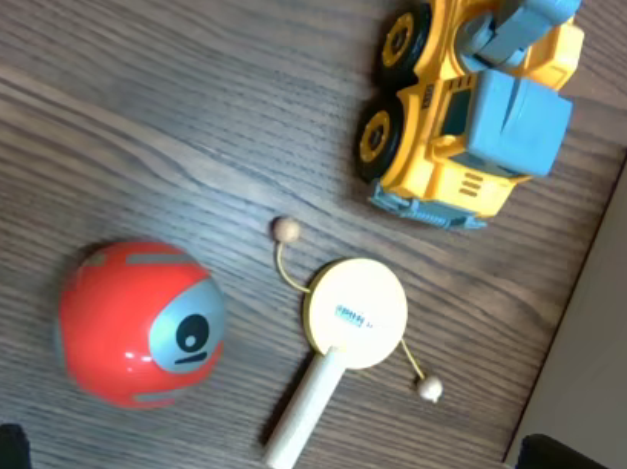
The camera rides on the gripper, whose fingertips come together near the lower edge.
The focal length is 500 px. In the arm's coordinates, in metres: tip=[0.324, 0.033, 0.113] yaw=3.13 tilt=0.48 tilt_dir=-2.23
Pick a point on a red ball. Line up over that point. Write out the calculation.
Red ball: at (141, 310)
Spot straight below the gripper: (206, 358)
Error right in the picture: about -0.021 m
Error up in the picture: about 0.018 m
Picture right, in the arm's axes = (cos(yaw), sin(yaw)) = (cos(3.13), sin(3.13)) = (-1.000, 0.012)
Picture up, in the arm's axes = (-sin(yaw), cos(yaw)) = (-0.012, -1.000)
Move = error right * picture right + error up * picture up = -0.021 * (-1.000, 0.012) + 0.018 * (-0.012, -1.000) = (0.021, -0.018) m
Goal = tip + move = (0.324, 0.033) + (0.021, -0.018) = (0.345, 0.015) m
Distance to move = sqrt(0.021^2 + (-0.018)^2) = 0.028 m
Lined up already (within 0.02 m)? 0.028 >= 0.02, so no
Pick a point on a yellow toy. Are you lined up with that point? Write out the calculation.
Yellow toy: at (462, 129)
Spot straight below the gripper: (206, 358)
Error right in the picture: about 0.089 m
Error up in the picture: about 0.080 m
Picture right, in the arm's axes = (cos(yaw), sin(yaw)) = (cos(3.13), sin(3.13)) = (-1.000, 0.012)
Picture up, in the arm's axes = (-sin(yaw), cos(yaw)) = (-0.012, -1.000)
Move = error right * picture right + error up * picture up = 0.089 * (-1.000, 0.012) + 0.080 * (-0.012, -1.000) = (-0.090, -0.079) m
Goal = tip + move = (0.324, 0.033) + (-0.090, -0.079) = (0.234, -0.046) m
Distance to move = sqrt((-0.090)^2 + (-0.079)^2) = 0.120 m
Lined up (within 0.02 m)? 0.120 >= 0.02, so no
